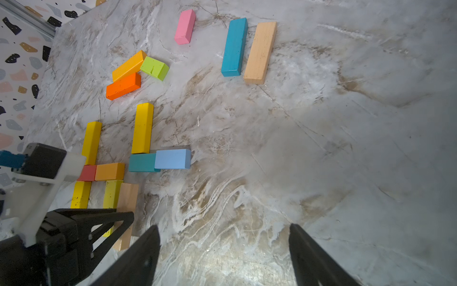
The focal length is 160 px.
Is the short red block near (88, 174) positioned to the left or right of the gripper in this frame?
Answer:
That's left.
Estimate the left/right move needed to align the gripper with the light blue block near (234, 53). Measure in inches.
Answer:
0.5 in to the right, roughly.
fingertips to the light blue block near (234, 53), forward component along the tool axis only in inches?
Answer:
Close to 8.9 in.
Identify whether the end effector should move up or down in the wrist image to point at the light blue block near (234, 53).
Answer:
Direction: up.
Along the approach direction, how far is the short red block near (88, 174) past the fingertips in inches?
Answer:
It's 7.8 in.
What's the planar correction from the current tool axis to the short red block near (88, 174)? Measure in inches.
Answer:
It's 11.0 in to the left and 4.3 in down in the gripper's frame.
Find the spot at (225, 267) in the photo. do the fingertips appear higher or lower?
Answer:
The fingertips are higher in the photo.
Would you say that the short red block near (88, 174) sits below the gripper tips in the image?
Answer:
No.
